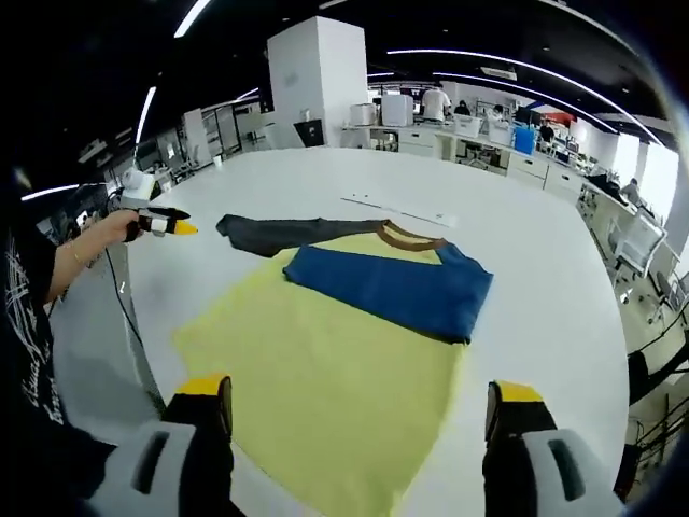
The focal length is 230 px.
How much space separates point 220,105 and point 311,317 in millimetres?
6838

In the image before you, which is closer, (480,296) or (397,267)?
(480,296)

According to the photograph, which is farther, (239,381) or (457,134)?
(457,134)

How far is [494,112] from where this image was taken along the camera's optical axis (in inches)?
142.33

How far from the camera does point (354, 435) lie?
6.98 inches

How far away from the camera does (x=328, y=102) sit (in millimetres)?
2155

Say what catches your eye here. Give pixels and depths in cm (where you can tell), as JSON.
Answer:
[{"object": "blue sleeve", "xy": [392, 289], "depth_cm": 31.2}, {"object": "white pillar", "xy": [317, 77]}, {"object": "brown collar", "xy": [406, 238], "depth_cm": 40.4}, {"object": "thin white strip", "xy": [397, 210], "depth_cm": 50.5}]

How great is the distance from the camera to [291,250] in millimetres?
396

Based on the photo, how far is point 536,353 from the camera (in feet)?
0.70

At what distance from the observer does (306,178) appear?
74.2 cm

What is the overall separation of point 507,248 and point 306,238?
0.40 meters

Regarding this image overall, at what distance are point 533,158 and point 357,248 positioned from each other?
83.27 inches

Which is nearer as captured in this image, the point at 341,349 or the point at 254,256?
the point at 341,349

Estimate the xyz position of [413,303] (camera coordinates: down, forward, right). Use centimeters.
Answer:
(3.6, 28.9, 7.7)

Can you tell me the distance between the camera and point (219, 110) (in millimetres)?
3992

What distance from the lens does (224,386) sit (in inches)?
3.40

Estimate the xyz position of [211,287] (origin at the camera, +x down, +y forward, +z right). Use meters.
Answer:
(0.021, 0.348, -0.258)

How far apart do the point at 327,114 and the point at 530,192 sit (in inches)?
98.38
